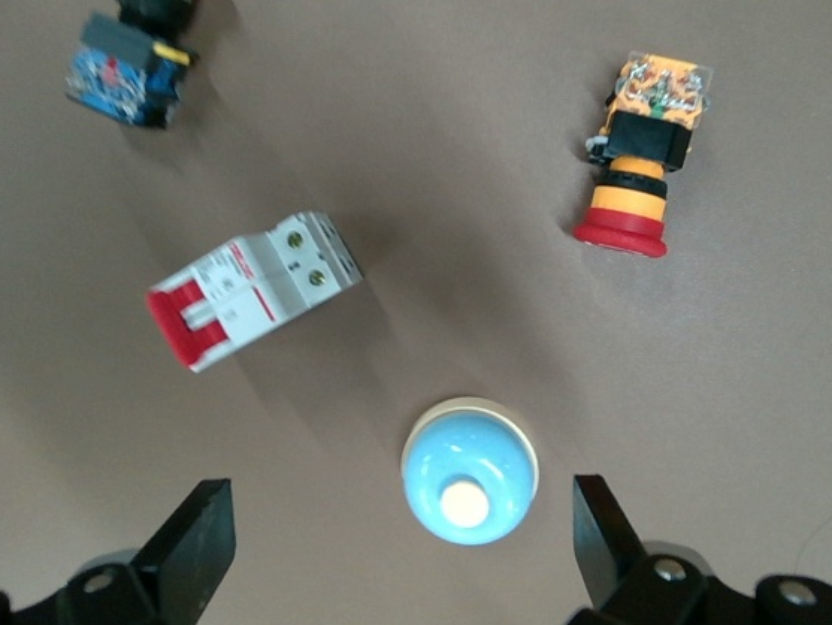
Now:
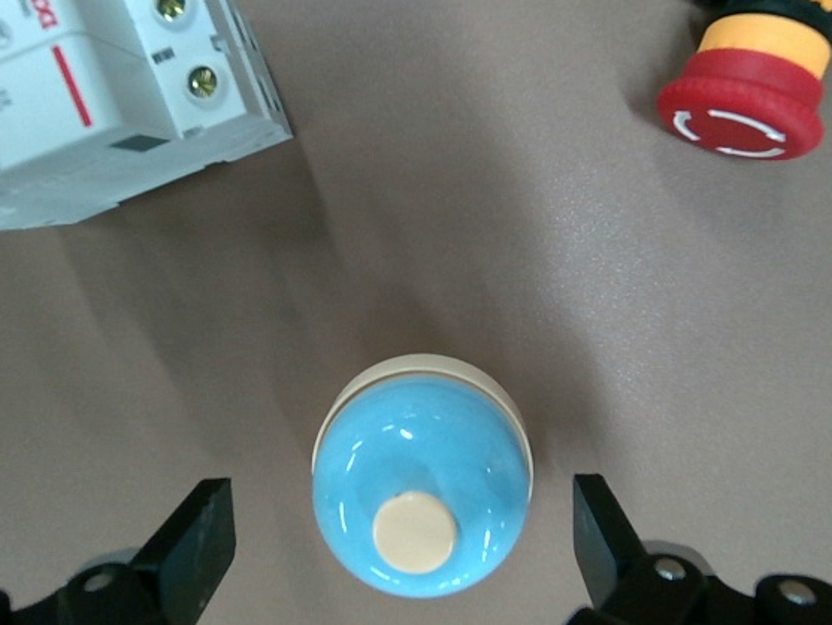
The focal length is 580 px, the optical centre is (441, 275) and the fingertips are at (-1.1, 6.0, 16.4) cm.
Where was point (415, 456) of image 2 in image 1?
[461, 461]
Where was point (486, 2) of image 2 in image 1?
[465, 182]
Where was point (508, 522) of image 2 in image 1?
[522, 494]
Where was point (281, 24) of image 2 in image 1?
[347, 214]
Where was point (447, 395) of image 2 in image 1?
[476, 423]
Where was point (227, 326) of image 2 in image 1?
[339, 394]
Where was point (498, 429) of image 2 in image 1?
[508, 440]
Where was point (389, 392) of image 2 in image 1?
[442, 424]
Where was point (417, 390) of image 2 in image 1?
[458, 422]
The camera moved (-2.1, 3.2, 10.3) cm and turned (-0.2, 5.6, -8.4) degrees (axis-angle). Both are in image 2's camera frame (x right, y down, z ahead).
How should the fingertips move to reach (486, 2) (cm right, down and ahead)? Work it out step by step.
Same point in image 1: (465, 182)
Lens distortion: small
With the camera's turn undone = (465, 182) rotated by (0.2, -5.6, 8.4) degrees = (422, 180)
Shift in y = 180 - 2 = 178 px
Pixels from centre = 180 - 275 = -95 px
Depth = (focal length * move down - pixels from centre * move ahead) / shift = (580 * 3.2 - (-95) * 10.3) / 178 = (1856 - (-978.5)) / 178 = 2834.5 / 178 = 15.9 cm
Right of the camera = (x - centre x) * depth / focal length = (486 - 441) * 15.9 / 580 = 1.2 cm
Down from the camera = (y - centre y) * depth / focal length = (2 - 275) * 15.9 / 580 = -7.5 cm
From the fingertips = (right, down, depth) - fingertips = (1.2, -7.5, 15.9) - (-1.1, 6.0, 16.4) = (2.3, -13.5, -0.5) cm
Is that point where the fingertips would close? no
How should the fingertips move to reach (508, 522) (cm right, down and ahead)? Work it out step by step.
Same point in image 1: (522, 494)
Lens distortion: small
With the camera's turn undone = (522, 494) rotated by (0.2, -5.6, 8.4) degrees = (433, 496)
Shift in x = 433 - 508 = -75 px
Pixels from centre = 433 - 441 = -8 px
Depth = (focal length * move right - pixels from centre * move ahead) / shift = (580 * (-2.1) - (-8) * 10.3) / (-75) = (-1218 - (-82.4)) / (-75) = -1135.6 / (-75) = 15.1 cm
Right of the camera = (x - centre x) * depth / focal length = (508 - 441) * 15.1 / 580 = 1.7 cm
Down from the camera = (y - centre y) * depth / focal length = (522 - 275) * 15.1 / 580 = 6.4 cm
From the fingertips = (right, down, depth) - fingertips = (1.7, 6.4, 15.1) - (-1.1, 6.0, 16.4) = (2.8, 0.4, -1.3) cm
Is that point where the fingertips would close? maybe
